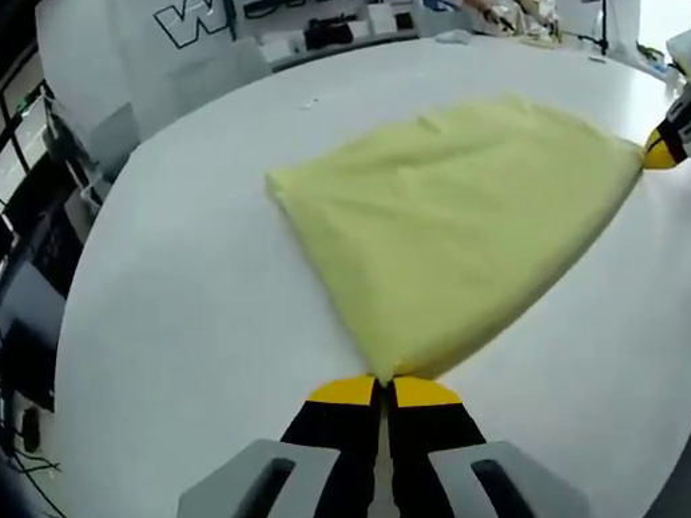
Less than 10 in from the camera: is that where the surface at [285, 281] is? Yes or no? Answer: Yes.
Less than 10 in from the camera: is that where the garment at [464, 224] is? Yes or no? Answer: Yes.
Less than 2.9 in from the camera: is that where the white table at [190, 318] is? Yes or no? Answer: No.
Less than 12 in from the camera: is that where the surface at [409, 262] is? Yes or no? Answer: Yes.
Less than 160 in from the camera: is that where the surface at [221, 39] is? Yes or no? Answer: Yes.
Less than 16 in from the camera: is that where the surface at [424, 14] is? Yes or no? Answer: No.
